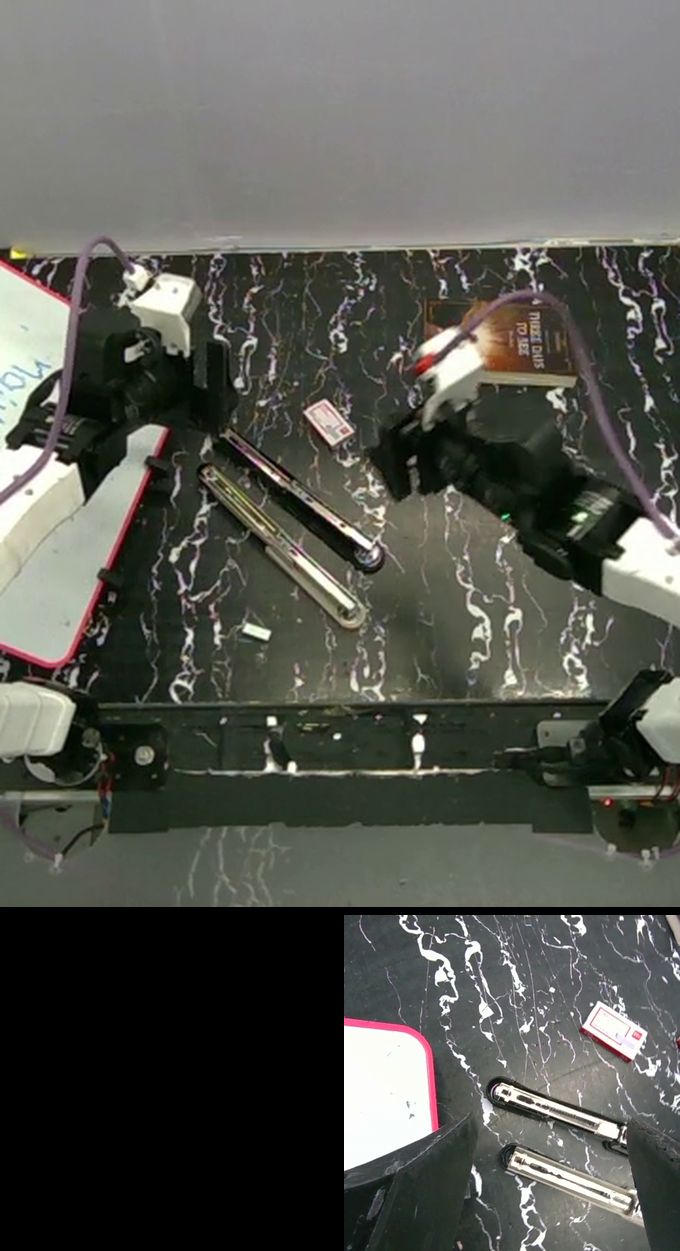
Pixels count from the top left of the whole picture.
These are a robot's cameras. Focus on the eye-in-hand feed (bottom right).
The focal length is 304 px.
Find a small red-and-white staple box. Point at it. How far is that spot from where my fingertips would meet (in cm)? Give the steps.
Where the fingertips would meet: pixel (549, 1121), depth ≈ 14.9 cm
Small red-and-white staple box: pixel (615, 1031), depth ≈ 34.0 cm
Forward = object depth − fingertip depth = 34.0 − 14.9 = 19.1 cm
Right of the fingertips ≈ 7.1 cm
Down from the fingertips ≈ -7.9 cm
Straight-line distance = √(forward² + right² + down²) = √(19.1² + 7.1² + (-7.9)²) = 21.9 cm
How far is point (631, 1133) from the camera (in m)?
0.140
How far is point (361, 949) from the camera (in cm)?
32.5
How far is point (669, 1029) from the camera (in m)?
0.362
